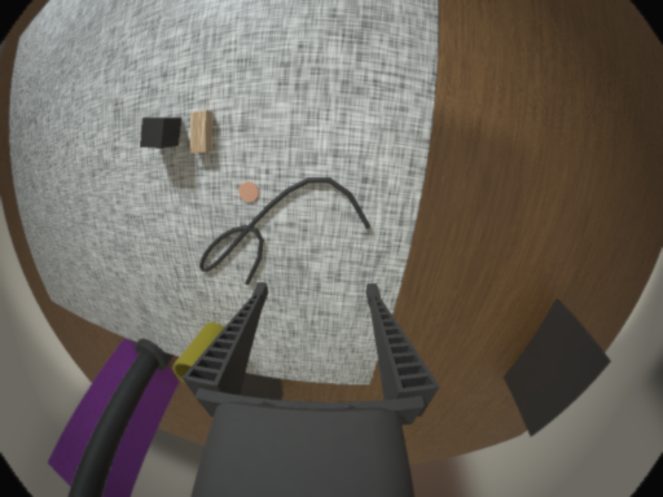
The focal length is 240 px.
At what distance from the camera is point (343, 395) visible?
63.28 inches

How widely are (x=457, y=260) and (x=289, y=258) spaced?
1.025m

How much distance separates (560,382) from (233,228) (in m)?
2.050

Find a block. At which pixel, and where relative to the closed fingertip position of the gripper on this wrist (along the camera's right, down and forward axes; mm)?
(201, 131), offset (-126, -154, 27)

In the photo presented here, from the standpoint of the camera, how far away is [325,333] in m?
0.344

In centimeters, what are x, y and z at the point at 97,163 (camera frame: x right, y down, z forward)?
(-35.7, -13.0, 22.9)

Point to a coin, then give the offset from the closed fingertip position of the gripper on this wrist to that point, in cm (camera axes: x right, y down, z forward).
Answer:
[249,192], offset (-7.9, -9.3, 7.0)

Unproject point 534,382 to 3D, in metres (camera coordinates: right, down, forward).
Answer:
(1.564, 1.035, 1.190)

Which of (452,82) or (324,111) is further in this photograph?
(452,82)

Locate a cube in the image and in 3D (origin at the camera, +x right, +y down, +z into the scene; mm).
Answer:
[159,132], at (-180, -122, 188)

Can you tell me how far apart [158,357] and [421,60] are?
25.99 inches

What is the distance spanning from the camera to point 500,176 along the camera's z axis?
0.872 m

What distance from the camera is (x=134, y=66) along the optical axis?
6.80 inches

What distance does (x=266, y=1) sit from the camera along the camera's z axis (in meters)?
0.154

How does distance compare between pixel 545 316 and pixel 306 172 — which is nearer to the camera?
pixel 306 172

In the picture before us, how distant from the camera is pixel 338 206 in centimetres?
25.8

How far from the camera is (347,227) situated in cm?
26.9

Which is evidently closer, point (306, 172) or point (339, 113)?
point (339, 113)

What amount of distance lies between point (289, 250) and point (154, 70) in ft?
0.965

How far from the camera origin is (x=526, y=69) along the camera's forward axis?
62.3 centimetres
